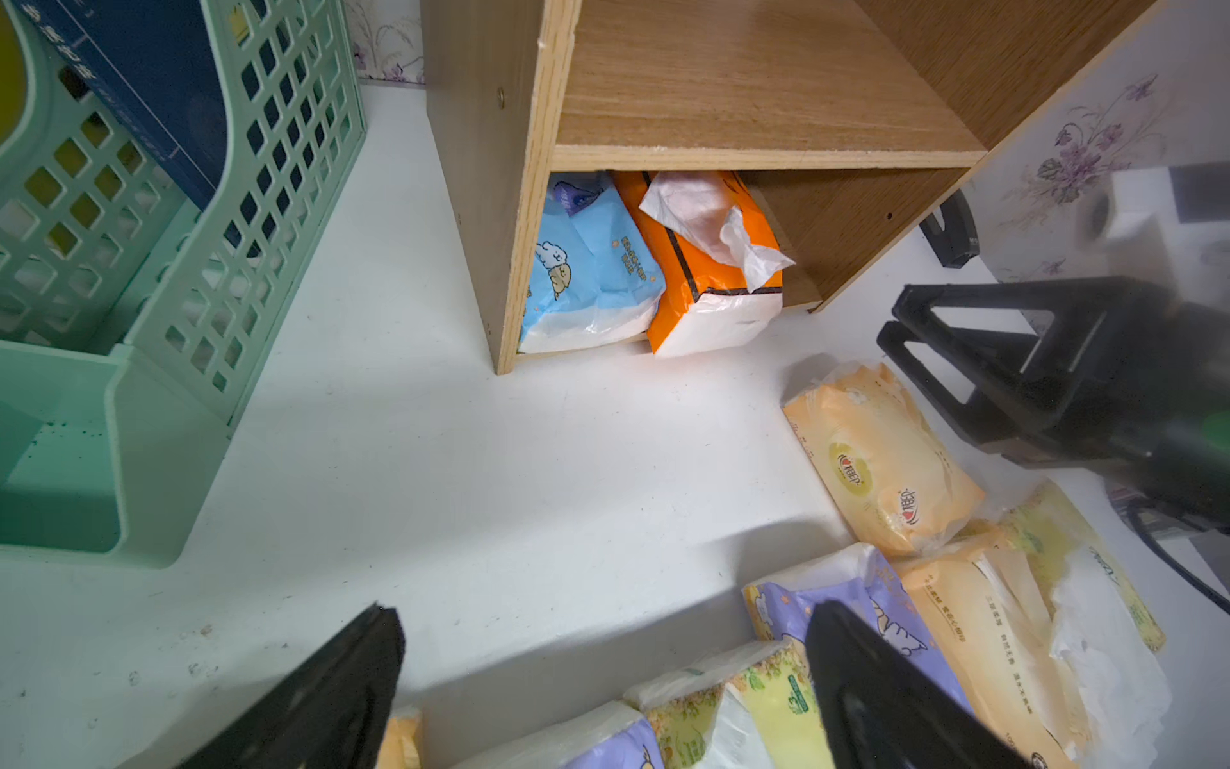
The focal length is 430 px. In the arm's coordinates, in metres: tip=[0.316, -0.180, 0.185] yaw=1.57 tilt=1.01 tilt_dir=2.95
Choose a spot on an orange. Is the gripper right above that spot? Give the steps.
Orange: pixel (705, 267)
Where the gripper would land: (518, 633)
Error right in the image ≈ 0.091 m
Error up in the image ≈ 0.193 m
Image right, in the arm's axes = (cos(yaw), sin(yaw)) = (cos(1.57), sin(1.57)) = (0.001, 1.000)
Image up, in the arm's axes = (-sin(yaw), cos(yaw)) = (-1.000, 0.001)
Move = error right × image right + error up × image up = 0.091 × (0.001, 1.000) + 0.193 × (-1.000, 0.001) = (-0.193, 0.091) m
Goal = tip + move = (0.316, -0.180) + (-0.193, 0.091) = (0.123, -0.089) m
Distance to move = √((-0.193)² + 0.091²) = 0.213 m
Lined up (within 0.02 m)? 0.213 ≥ 0.02, so no
